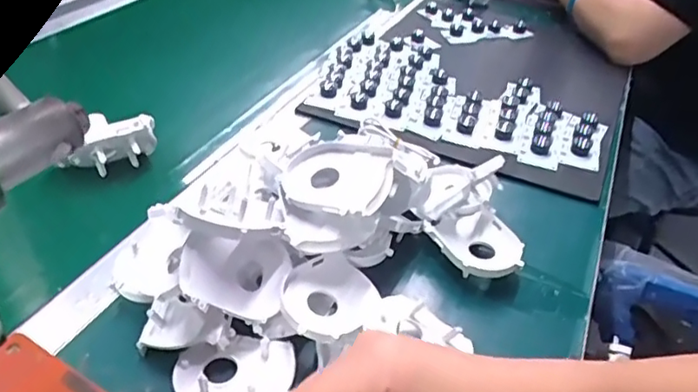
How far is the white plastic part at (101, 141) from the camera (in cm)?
57.9
